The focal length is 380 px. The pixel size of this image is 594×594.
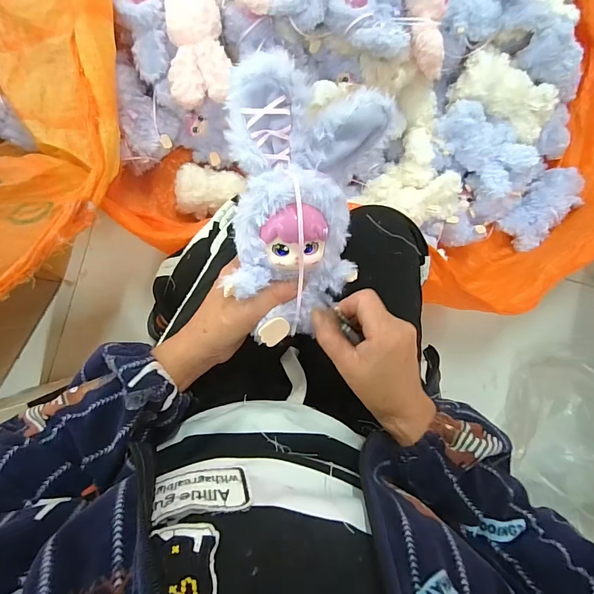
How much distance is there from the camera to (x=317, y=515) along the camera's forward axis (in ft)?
0.720

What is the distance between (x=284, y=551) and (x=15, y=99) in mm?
775

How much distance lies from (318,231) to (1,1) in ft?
2.453

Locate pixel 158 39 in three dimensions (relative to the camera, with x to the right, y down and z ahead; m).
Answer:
(-0.236, -0.438, 0.625)

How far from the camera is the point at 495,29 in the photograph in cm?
72.1

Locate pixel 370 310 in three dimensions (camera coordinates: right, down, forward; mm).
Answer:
(57, 11, 307)

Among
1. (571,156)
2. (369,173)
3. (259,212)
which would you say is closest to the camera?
(259,212)

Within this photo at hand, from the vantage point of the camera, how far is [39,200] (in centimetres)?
56.1

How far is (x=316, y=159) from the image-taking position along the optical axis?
0.302 metres

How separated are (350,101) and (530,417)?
784 mm

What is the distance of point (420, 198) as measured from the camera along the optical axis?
0.761 m

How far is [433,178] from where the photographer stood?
0.777m

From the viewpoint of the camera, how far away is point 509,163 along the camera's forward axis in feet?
2.597

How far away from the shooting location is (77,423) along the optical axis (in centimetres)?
27.5

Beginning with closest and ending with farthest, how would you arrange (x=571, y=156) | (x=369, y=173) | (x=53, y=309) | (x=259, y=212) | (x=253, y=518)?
1. (x=253, y=518)
2. (x=259, y=212)
3. (x=53, y=309)
4. (x=369, y=173)
5. (x=571, y=156)

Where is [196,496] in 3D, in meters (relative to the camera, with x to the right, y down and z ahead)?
(-0.056, 0.110, 0.208)

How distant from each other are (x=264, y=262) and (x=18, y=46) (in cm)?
68.6

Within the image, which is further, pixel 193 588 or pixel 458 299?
pixel 458 299

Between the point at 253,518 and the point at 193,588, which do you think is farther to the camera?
the point at 253,518

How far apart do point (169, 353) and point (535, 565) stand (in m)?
0.321

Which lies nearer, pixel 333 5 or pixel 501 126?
pixel 333 5

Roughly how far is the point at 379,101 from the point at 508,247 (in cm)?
72.1

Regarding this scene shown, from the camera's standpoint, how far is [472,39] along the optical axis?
2.388 ft
